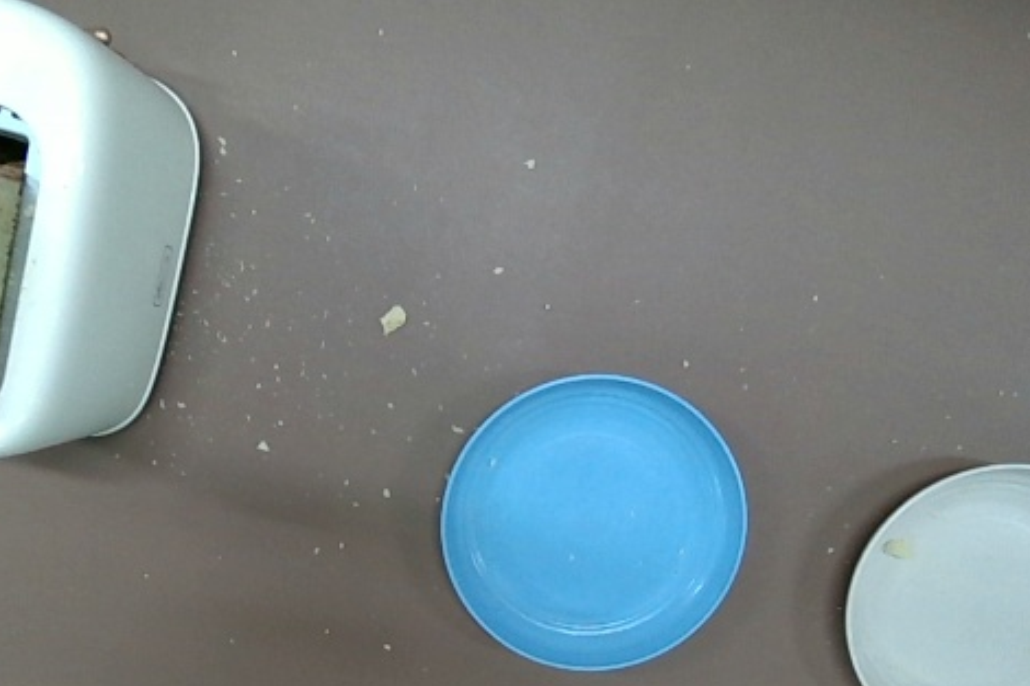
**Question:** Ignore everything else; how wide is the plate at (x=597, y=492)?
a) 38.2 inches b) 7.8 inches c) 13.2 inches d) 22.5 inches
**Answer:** b)

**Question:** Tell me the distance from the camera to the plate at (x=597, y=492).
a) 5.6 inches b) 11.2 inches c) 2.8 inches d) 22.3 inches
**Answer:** d)

